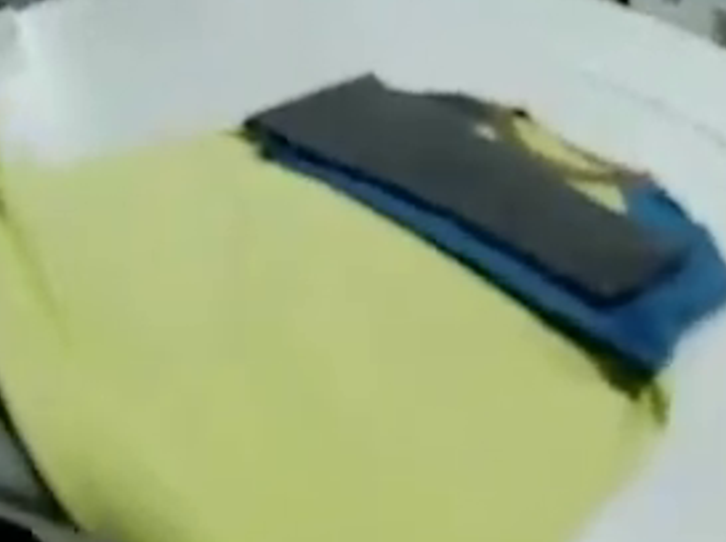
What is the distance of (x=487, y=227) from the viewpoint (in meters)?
0.297

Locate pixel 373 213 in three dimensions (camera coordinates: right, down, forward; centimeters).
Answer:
(0.6, -3.1, 30.9)

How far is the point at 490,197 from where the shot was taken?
323mm

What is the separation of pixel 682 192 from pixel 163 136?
1.304ft

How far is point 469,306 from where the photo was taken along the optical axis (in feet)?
0.782

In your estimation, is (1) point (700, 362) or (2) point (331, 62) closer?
(1) point (700, 362)

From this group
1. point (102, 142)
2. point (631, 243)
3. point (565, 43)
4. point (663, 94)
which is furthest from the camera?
point (565, 43)

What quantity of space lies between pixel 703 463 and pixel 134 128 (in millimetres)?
470

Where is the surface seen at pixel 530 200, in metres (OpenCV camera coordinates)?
(0.099, -0.044, 0.322)

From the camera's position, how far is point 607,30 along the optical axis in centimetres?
68.8

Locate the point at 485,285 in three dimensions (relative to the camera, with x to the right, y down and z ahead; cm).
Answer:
(5.8, 0.6, 26.1)

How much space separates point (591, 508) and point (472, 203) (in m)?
0.184

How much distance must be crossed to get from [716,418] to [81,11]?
4.054 ft

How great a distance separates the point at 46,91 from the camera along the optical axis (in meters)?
0.581

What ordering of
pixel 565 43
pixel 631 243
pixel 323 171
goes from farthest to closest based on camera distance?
pixel 565 43 → pixel 323 171 → pixel 631 243

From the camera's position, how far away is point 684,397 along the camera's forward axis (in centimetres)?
22.3

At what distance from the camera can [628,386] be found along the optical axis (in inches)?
8.98

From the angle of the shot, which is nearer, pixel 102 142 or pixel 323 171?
pixel 323 171

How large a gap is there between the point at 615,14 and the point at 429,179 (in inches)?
27.67

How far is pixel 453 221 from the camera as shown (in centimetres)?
30.7

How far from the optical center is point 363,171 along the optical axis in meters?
0.342

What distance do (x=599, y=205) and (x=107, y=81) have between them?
52.5 cm
